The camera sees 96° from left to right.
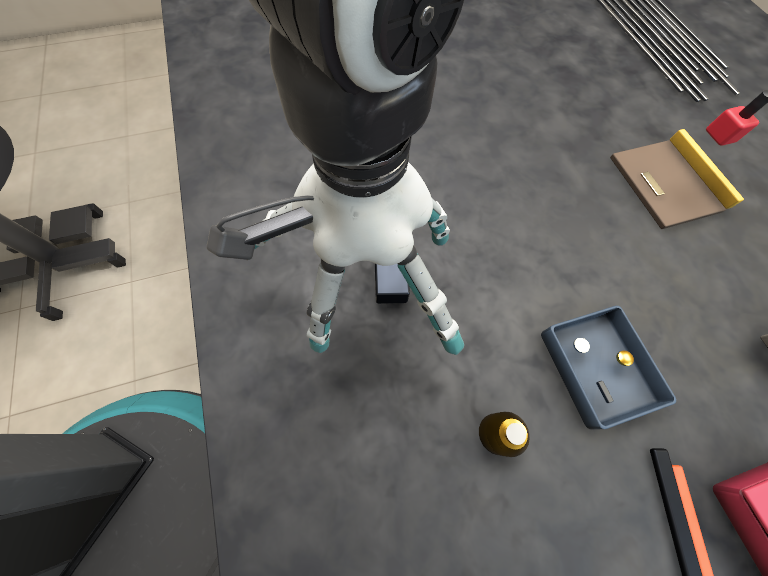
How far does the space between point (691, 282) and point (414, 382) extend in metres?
0.373

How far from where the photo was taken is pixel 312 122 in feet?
0.499

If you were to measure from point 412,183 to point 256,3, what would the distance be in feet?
0.413

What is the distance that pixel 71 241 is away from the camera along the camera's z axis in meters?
1.251

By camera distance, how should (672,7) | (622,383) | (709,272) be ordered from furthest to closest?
(672,7) → (709,272) → (622,383)

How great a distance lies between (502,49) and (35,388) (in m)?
1.528

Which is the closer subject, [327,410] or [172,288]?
[327,410]

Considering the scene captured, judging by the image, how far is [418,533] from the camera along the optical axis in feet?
1.049

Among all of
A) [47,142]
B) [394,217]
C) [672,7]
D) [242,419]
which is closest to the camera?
[394,217]

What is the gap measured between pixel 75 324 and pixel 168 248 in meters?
0.370

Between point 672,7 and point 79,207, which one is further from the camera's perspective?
point 79,207

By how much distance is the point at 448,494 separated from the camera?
33.3cm

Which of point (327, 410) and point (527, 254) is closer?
point (327, 410)

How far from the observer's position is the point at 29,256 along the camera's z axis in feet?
3.639

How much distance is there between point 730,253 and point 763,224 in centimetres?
8.0

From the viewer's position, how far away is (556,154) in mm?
507

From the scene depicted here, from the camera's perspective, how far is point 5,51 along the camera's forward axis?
163.1cm

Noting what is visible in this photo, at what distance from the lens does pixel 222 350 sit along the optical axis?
38.0 centimetres

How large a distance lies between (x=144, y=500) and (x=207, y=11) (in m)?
0.967

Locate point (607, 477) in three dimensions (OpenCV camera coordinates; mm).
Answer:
(222, 188, 343)

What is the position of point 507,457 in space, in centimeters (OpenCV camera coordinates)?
(12.4, 17.1, 34.7)

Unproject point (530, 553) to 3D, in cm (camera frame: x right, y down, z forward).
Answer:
(13.4, 24.4, 31.7)

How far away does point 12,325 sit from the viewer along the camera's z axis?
44.30 inches
